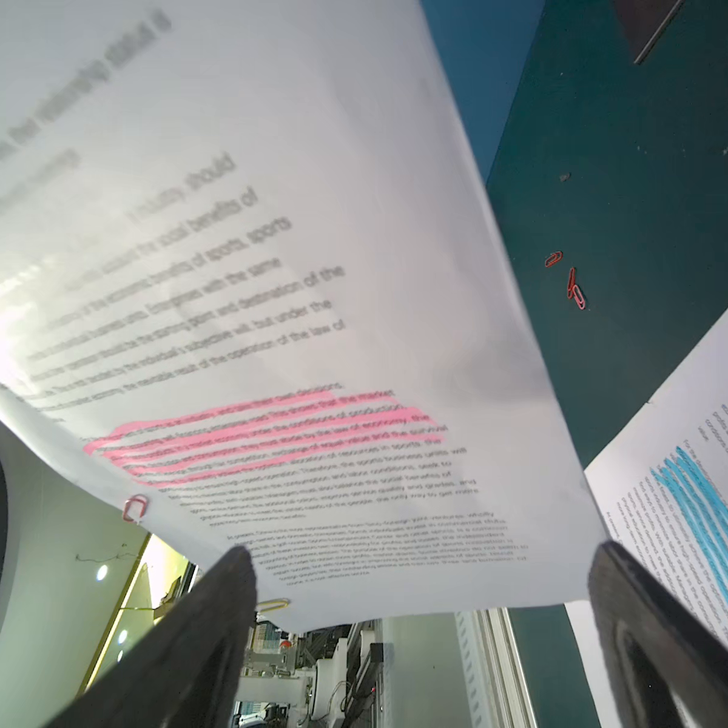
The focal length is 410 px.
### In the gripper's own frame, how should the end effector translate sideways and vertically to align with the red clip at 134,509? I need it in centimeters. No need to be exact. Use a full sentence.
The in-plane displacement from the gripper axis to the red clip at 134,509 amounts to 13 cm left and 6 cm down.

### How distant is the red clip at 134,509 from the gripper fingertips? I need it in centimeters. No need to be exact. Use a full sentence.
The red clip at 134,509 lies roughly 16 cm from the fingertips.

